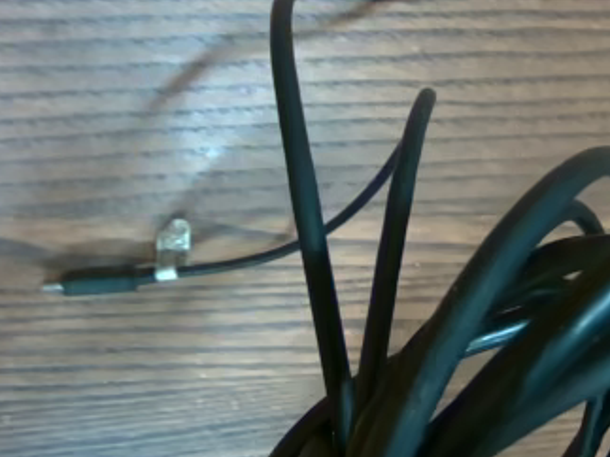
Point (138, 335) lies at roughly 210 mm from the camera.
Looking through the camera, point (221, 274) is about 216 mm away.
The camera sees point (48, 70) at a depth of 198 mm.
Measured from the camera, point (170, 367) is 214 mm away.
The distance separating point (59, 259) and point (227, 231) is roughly 53 mm.
